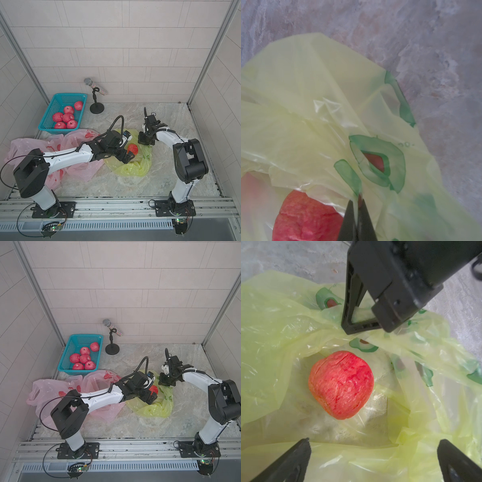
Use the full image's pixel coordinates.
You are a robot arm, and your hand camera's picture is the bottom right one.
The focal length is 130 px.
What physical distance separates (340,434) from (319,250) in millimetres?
283

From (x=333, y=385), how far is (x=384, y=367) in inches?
4.05

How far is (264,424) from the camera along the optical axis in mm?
166

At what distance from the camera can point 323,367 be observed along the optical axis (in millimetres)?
144

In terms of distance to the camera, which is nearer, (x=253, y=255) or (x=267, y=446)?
(x=267, y=446)

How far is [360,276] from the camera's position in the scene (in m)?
0.09

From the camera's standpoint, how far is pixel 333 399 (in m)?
0.13

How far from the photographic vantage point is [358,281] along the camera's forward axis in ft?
0.38

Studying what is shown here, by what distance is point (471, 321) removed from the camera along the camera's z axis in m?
0.30

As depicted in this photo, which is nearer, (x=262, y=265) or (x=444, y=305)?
(x=262, y=265)

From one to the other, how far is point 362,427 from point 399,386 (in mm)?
80

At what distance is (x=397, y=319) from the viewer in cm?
8.5

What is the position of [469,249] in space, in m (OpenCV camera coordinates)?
(0.056, -0.055, 0.067)

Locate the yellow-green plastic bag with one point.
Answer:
[249,334]

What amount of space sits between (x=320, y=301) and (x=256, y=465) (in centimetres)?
18.8

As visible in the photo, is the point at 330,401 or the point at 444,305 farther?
the point at 444,305

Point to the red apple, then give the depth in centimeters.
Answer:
(341,385), 13.5 centimeters

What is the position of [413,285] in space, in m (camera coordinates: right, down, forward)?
(0.031, -0.042, 0.078)

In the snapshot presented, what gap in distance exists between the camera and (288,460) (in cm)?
7.5
